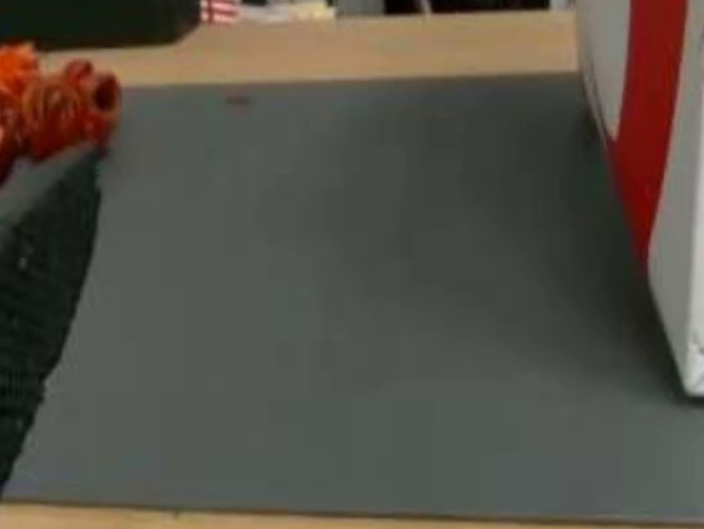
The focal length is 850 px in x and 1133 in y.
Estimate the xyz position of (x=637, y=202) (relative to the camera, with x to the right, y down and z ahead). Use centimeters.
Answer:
(9.5, -1.5, 27.8)

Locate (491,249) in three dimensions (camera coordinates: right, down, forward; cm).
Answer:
(5.6, -0.5, 34.2)

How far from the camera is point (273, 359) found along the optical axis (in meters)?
0.285

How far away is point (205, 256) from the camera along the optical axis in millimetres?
357

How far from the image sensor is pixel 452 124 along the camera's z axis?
49.3cm

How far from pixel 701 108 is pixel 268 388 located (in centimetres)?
14.3

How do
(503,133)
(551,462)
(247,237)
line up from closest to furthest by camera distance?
(551,462) → (247,237) → (503,133)

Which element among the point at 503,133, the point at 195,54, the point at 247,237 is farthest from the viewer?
the point at 195,54

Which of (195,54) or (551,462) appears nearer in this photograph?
(551,462)

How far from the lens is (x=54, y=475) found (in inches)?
9.50

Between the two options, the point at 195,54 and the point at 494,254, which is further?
the point at 195,54

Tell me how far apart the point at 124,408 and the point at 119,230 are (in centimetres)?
13.5

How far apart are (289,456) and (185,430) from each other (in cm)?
3.5

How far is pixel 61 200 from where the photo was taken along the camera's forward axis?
10.9 cm

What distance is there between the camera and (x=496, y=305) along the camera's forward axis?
11.89 inches

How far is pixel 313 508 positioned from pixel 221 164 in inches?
10.24

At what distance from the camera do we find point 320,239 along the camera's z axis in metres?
0.366

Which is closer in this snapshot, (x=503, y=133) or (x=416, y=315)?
(x=416, y=315)

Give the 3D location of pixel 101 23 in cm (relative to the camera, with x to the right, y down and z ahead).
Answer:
(-23.0, -16.6, 76.5)

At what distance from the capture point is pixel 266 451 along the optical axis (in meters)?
0.243

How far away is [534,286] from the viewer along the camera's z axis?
0.312m

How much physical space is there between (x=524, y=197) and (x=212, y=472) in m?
0.201

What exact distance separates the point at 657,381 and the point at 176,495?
0.141 metres
